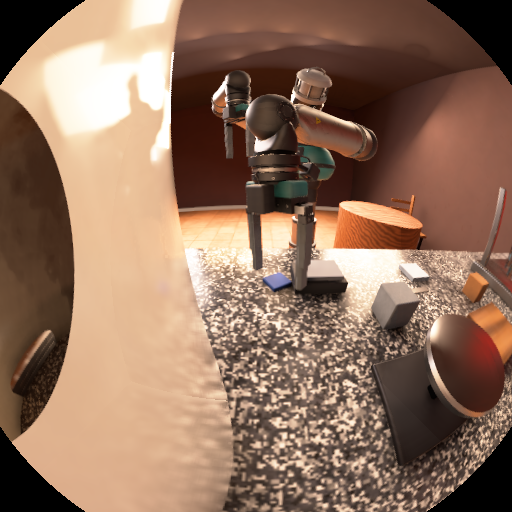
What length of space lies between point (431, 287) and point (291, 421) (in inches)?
15.04

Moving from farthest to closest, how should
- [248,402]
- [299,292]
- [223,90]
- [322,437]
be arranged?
[223,90]
[299,292]
[248,402]
[322,437]

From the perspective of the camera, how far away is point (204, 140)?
4.277 meters

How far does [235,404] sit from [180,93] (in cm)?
482.1

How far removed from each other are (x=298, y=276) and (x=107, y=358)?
0.250 meters

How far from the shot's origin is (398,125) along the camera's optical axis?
214.8 centimetres

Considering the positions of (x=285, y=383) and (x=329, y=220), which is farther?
(x=329, y=220)

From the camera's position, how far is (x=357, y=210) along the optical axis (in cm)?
179.1

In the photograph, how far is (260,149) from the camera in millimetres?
213

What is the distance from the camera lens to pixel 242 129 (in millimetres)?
4129

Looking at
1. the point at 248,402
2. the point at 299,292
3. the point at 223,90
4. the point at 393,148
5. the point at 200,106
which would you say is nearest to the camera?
the point at 248,402

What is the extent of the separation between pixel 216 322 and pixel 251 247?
0.134 m

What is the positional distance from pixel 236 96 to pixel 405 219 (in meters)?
2.145

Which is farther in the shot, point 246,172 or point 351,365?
point 246,172

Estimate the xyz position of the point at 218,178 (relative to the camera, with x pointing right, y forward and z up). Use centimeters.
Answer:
(-104.8, 480.1, 216.5)

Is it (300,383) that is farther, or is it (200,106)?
(200,106)

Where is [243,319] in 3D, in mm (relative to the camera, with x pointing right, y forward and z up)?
(-17, 244, -87)

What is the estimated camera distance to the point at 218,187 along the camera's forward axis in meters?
4.925

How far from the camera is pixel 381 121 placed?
2.616 metres

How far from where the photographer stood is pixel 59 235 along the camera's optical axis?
0.149 m

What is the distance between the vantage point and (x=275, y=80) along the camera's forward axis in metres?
2.510

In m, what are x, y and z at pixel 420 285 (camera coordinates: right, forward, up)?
(0.345, 0.278, -0.062)

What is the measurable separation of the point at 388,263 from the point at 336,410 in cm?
36.0
